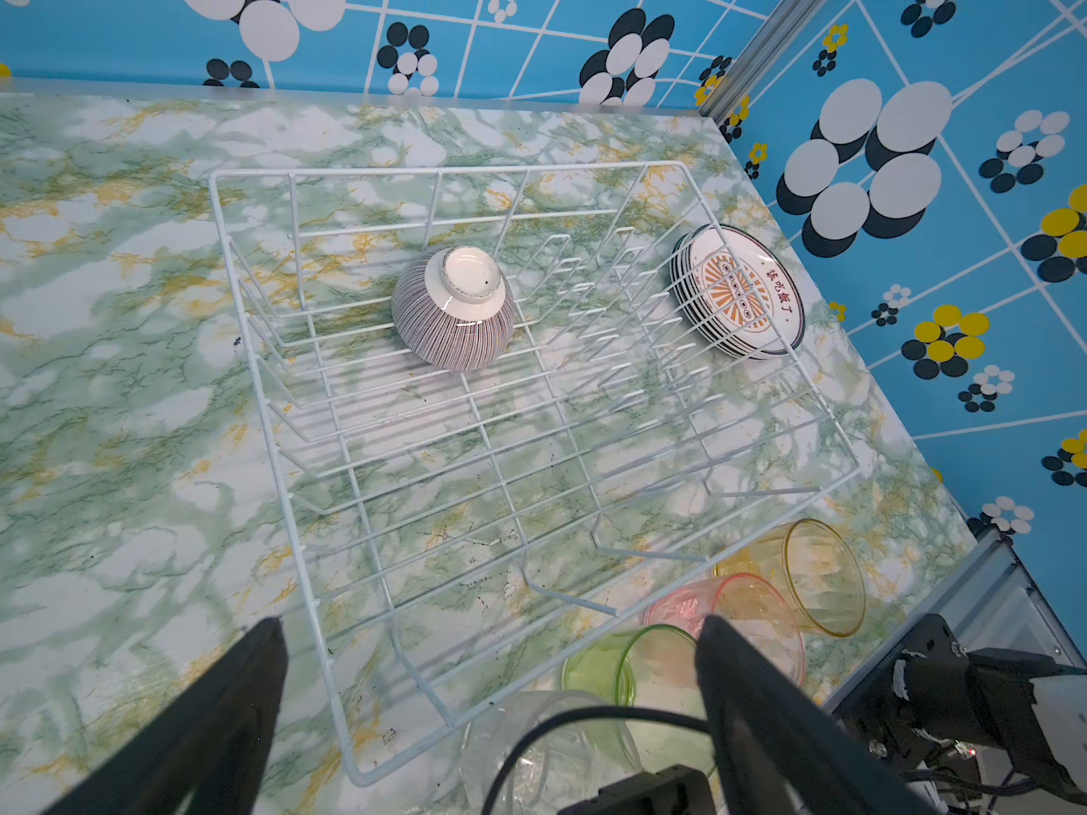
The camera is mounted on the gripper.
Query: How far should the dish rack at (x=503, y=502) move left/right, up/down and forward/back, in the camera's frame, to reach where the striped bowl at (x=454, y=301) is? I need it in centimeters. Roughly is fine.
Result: left 4; up 16; back 3
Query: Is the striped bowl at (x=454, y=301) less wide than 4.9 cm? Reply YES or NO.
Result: NO
